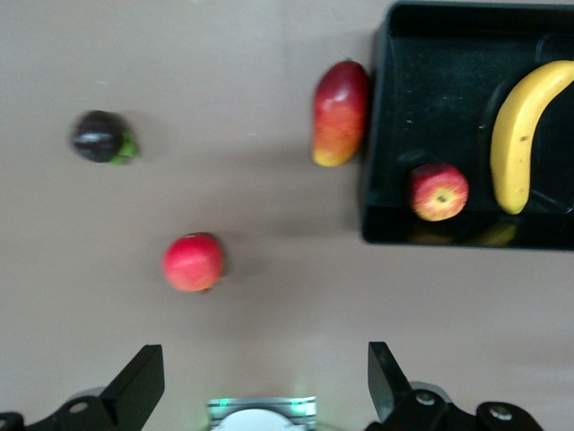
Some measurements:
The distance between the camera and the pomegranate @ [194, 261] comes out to 18 inches.
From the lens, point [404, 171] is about 18 inches away.
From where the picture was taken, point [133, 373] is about 5 inches away.
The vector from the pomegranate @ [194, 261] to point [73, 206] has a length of 8 inches.
